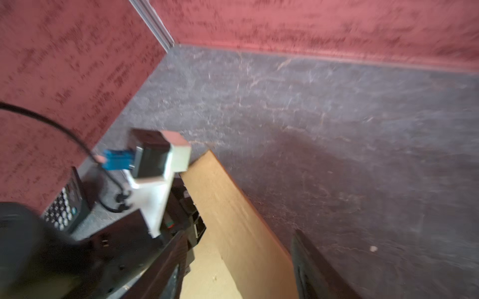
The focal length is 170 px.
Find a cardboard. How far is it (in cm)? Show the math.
Pixel: (257, 259)
Edge pixels: (217, 251), (261, 217)
Size in pixels = √((261 − 217)² + (251 − 217)²) = 56 px
True size ≈ 4.1 cm
Distance = focal length × true size ÷ size in pixels = 170 × 4.1 ÷ 56 = 12.4 cm
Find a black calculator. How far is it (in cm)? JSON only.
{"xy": [68, 210], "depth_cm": 38.3}
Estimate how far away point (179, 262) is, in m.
0.083
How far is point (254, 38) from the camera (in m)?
0.434
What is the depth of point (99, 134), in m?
0.555
